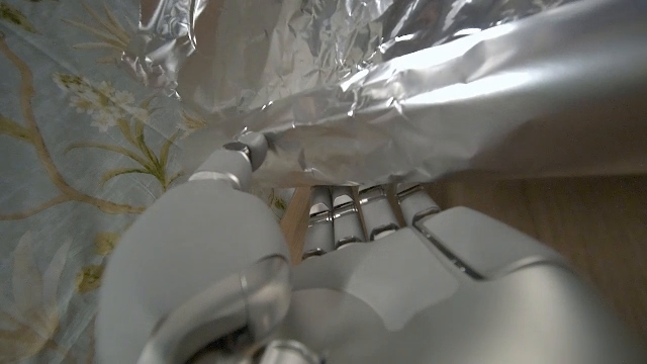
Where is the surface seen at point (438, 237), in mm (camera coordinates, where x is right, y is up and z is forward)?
(37, -14, 69)

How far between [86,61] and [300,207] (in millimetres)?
374

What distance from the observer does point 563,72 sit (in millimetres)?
63

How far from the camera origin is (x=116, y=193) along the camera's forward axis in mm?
298

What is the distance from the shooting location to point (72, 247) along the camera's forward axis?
0.257 m

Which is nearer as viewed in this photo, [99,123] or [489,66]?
[489,66]

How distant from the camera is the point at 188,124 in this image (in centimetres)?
39.1

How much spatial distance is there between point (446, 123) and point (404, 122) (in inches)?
0.56

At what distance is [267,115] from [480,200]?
15.4 centimetres

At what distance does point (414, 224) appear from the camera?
0.083m

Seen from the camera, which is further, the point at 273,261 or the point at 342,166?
the point at 342,166

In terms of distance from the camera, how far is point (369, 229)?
9.7cm

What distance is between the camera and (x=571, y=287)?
4.4 cm

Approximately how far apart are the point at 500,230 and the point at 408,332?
3.9 cm

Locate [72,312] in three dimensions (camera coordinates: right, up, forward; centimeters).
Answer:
(-26.8, -12.5, 24.5)

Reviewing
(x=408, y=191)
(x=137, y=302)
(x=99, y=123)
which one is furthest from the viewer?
(x=99, y=123)

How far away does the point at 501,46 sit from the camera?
7.0 cm

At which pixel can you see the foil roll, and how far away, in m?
(485, 91), 0.072 m
